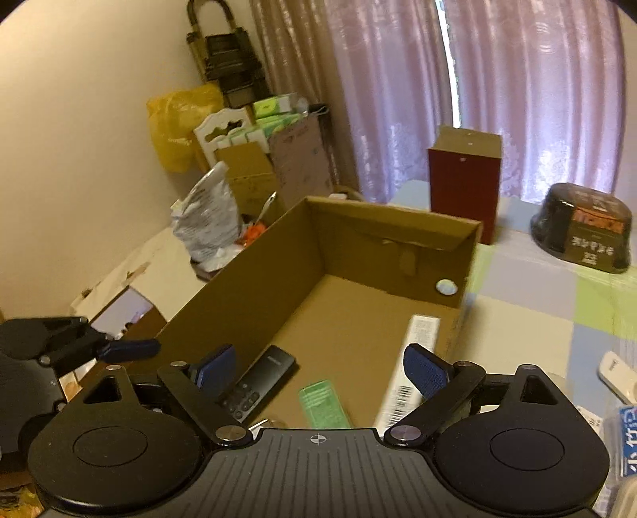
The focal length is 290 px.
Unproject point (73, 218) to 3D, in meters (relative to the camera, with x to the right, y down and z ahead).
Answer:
(-1.113, -0.261, 1.001)

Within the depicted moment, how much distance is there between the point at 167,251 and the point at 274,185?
60.8 cm

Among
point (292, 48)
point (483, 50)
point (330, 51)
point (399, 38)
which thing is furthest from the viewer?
point (292, 48)

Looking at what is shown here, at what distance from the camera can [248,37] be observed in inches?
54.31

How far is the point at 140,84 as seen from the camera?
3.342 feet

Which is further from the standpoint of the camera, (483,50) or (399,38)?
(399,38)

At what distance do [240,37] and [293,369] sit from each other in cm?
191.9

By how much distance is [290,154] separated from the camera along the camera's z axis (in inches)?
41.47

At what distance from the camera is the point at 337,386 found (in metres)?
0.302

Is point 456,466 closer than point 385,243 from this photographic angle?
Yes

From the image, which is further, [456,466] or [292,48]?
[292,48]

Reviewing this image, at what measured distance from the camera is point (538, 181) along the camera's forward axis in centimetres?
107.0

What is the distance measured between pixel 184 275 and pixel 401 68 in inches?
51.85

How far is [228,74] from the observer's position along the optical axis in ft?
4.454

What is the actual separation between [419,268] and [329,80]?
1.476 metres

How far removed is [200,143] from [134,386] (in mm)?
1280

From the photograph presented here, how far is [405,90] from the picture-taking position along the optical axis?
117.6cm

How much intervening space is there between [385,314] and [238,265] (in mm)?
187

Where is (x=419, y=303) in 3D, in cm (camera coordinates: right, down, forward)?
(12.9, 3.6, 36.1)

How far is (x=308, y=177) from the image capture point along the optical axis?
3.910ft

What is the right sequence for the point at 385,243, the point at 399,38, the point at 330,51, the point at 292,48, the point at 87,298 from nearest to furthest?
1. the point at 385,243
2. the point at 399,38
3. the point at 87,298
4. the point at 330,51
5. the point at 292,48

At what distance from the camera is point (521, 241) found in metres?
0.400

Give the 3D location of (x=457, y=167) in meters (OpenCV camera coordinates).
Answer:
(0.193, -0.148, 0.361)
